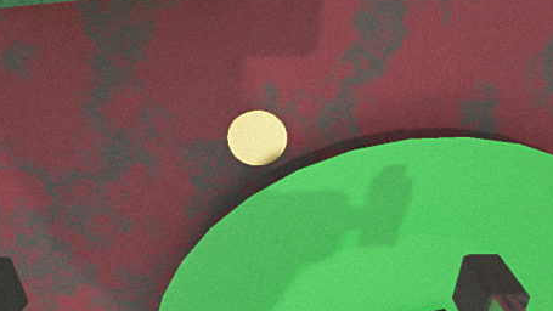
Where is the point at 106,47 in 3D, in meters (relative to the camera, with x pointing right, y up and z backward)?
(-0.063, 0.040, -0.152)

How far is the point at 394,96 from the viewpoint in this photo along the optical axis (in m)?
0.163

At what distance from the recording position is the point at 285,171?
0.176m

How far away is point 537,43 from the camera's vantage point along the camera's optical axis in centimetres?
15.6

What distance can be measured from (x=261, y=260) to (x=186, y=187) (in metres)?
0.048

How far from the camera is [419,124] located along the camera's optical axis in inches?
6.63

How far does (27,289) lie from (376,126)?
0.187 m

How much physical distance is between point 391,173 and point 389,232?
0.038 meters

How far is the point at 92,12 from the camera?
147 mm

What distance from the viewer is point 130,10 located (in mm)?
147

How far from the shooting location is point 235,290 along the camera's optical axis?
0.623 ft

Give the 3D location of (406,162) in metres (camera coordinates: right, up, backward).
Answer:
(0.053, -0.003, -0.160)

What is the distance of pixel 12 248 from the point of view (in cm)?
18.9

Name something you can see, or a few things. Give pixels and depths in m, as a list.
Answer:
- coin (257, 137): 0.167 m
- plate (399, 263): 0.195 m
